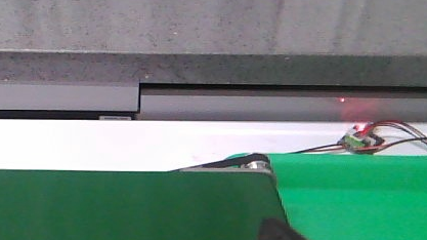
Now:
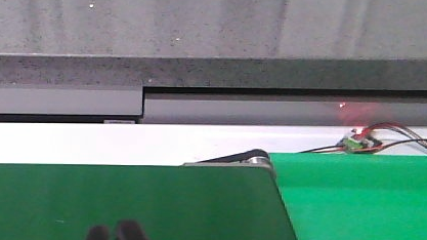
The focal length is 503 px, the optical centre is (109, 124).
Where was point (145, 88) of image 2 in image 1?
[142, 84]
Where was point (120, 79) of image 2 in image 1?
[116, 75]
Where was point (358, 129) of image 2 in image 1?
[360, 126]
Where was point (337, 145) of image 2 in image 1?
[338, 143]
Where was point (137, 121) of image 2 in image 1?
[134, 117]
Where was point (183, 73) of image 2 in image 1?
[181, 69]
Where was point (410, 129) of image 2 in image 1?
[413, 127]
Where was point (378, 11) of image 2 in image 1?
[382, 1]
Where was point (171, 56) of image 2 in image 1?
[169, 52]
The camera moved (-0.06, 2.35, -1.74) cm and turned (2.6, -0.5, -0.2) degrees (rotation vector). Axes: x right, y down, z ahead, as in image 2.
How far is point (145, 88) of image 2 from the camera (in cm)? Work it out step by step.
In image 1: (142, 84)
Lens distortion: small
Without the rotation = (142, 84) rotated by (-2.6, 0.5, 0.2) degrees = (146, 107)
Shift in y = 107 - 88 = 19 px
Pixels from centre = 107 - 124 = -17 px
Depth = (focal length * move down - pixels from centre * move ahead) / shift = (503 * 2.35 - (-17) * (-1.74)) / 19 = (1182.05 - 29.58) / 19 = 1152.47 / 19 = 60.7 cm
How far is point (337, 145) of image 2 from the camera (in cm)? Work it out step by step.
In image 1: (338, 143)
Lens distortion: small
Without the rotation = (338, 143) rotated by (-2.6, 0.5, 0.2) degrees = (344, 167)
Shift in y = 167 - 145 = 22 px
Pixels from centre = 167 - 124 = 43 px
Depth = (focal length * move down - pixels from centre * move ahead) / shift = (503 * 2.35 - 43 * (-1.74)) / 22 = (1182.05 - (-74.82)) / 22 = 1256.87 / 22 = 57.1 cm
